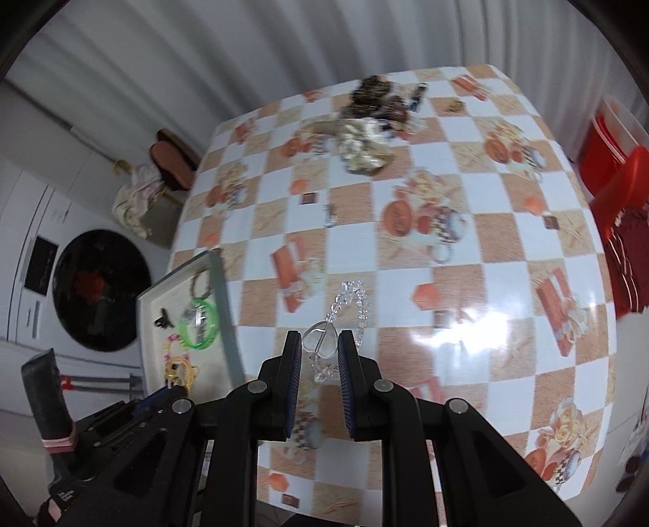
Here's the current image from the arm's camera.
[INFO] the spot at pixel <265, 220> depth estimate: 37.7 cm
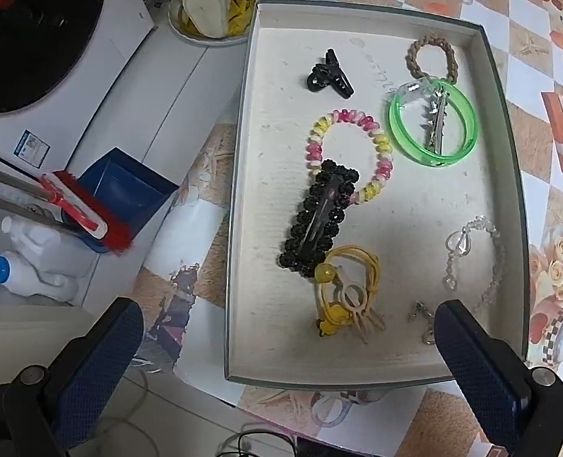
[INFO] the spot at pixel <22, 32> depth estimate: 49.3 cm
